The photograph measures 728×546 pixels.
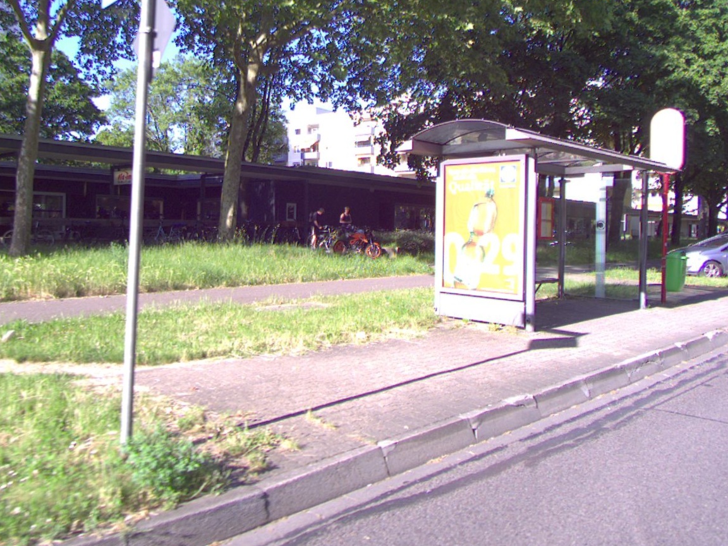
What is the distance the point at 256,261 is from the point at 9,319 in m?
7.53

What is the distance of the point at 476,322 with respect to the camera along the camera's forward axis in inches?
352

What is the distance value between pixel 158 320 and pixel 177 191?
3261 cm

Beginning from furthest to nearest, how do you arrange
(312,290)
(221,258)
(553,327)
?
(221,258) → (312,290) → (553,327)

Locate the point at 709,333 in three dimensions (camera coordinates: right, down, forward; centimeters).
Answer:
(453, 75, 926)

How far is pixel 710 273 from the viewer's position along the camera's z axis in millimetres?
19499

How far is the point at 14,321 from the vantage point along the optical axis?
253 inches

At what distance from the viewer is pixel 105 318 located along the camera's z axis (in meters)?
7.11

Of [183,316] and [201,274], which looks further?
[201,274]

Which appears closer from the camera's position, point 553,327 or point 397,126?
point 553,327

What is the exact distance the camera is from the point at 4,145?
18265 millimetres

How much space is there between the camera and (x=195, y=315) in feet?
25.5

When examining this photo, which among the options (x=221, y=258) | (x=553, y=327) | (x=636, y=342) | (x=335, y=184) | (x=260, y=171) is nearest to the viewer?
(x=636, y=342)

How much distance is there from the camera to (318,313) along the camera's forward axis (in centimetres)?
845

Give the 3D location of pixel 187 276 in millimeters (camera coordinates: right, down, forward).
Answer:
(-3378, 78, 11698)

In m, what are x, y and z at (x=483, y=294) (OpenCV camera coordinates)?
(1.62, 0.27, 9.11)

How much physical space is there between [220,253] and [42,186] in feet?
69.0

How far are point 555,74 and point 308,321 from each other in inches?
880

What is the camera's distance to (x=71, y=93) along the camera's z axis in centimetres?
4627

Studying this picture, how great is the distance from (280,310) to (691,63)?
22558mm

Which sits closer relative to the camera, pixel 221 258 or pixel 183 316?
pixel 183 316

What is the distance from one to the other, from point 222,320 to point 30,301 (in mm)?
3328

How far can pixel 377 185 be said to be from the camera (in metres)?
36.8
